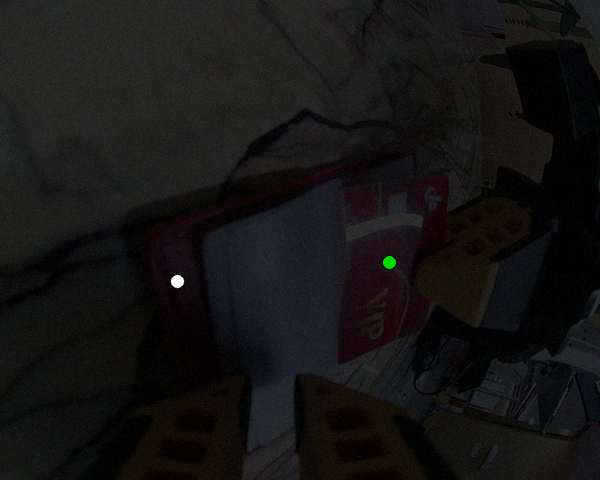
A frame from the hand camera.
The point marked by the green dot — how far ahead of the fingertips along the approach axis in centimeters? 3.9 cm
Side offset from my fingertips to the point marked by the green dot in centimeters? Right: 5.5 cm
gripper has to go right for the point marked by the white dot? No
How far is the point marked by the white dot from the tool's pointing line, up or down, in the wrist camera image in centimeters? Up: 4.2 cm
